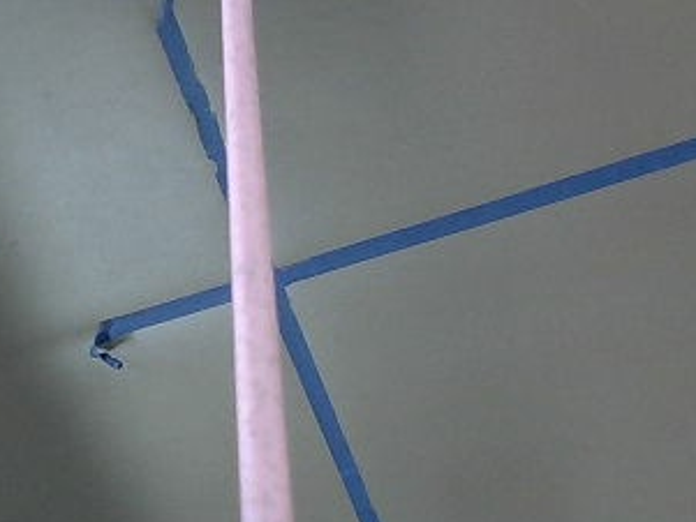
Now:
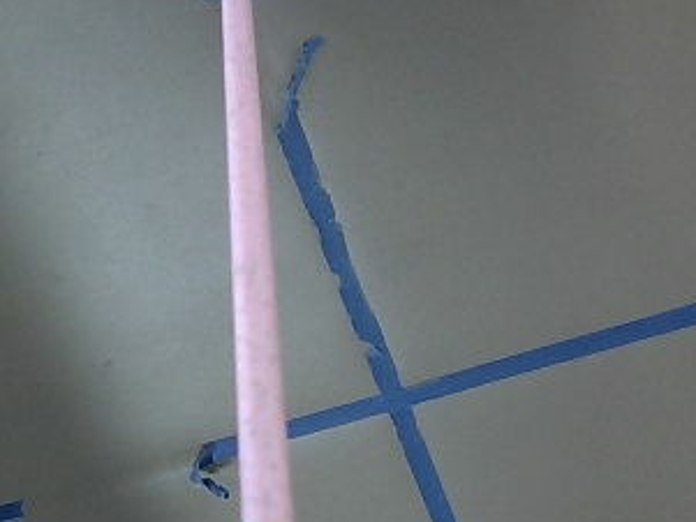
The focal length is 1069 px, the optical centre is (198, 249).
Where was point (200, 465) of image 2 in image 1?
[97, 341]
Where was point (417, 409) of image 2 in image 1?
[289, 289]
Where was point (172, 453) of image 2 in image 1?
[73, 330]
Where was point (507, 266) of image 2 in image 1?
[361, 154]
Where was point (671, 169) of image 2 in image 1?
[499, 64]
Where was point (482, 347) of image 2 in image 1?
[343, 230]
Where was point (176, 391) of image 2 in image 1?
[75, 270]
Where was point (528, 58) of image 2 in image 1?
out of view
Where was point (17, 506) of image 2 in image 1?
out of view
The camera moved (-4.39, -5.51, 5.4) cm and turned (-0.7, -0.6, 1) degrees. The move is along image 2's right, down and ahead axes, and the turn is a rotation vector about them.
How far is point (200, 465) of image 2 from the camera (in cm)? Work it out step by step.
Same point in image 1: (97, 341)
Lens distortion: small
Without the rotation = (97, 341) rotated by (0.7, 0.6, -1) degrees = (110, 329)
Shift in y = 329 - 465 = -136 px
Pixels from centre = 329 - 249 = 80 px
Depth = (focal length · move down - pixels from centre · move ahead) / shift = (1069 · (-5.51) - 80 · 5.4) / (-136) = (-5890.19 - 432) / (-136) = -6322.19 / (-136) = 46.5 cm
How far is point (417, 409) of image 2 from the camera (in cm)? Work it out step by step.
Same point in image 1: (289, 289)
Lens distortion: small
Without the rotation = (289, 289) rotated by (0.7, 0.6, -1) degrees = (301, 274)
Shift in y = 274 - 409 = -135 px
Pixels from centre = 274 - 249 = 25 px
Depth = (focal length · move down - pixels from centre · move ahead) / shift = (1069 · (-5.51) - 25 · 5.4) / (-135) = (-5890.19 - 135) / (-135) = -6025.19 / (-135) = 44.6 cm
